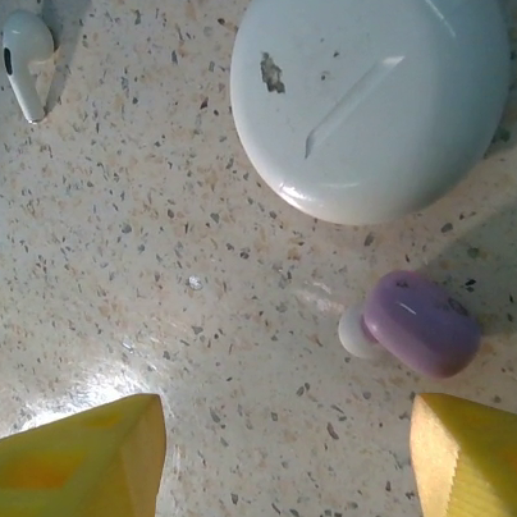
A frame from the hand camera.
(1) What translation, sideways and vertical only, points the jaws at the lilac earbud at pixel <410, 318>? Reply in plain English.
Solution: Adjust 2.1 centimeters to the right and 2.0 centimeters up.
(2) distance camera the white earbud at pixel <26, 37>
Reply in plain English.
Solution: That's 14.6 centimeters.
(3) Which direction and how far sideways to align the fingertips with the white earbud at pixel <26, 37>? Reply in plain English.
Solution: 7.6 centimeters to the left to line up with the white earbud at pixel <26, 37>.
